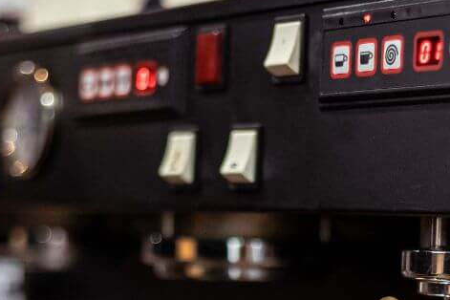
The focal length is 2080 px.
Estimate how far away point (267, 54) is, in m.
0.953
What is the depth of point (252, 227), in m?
1.090
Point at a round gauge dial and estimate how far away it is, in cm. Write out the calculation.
Location: (28, 119)
Opposite edges: (18, 177), (35, 65)
Span in the image = √((35 - 18)² + (177 - 65)²) = 113 px
Real span ≈ 6.4 cm
Distance = focal length · real span / span in the image = 2080 · 6.4 / 113 = 117.8 cm
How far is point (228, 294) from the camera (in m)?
1.241
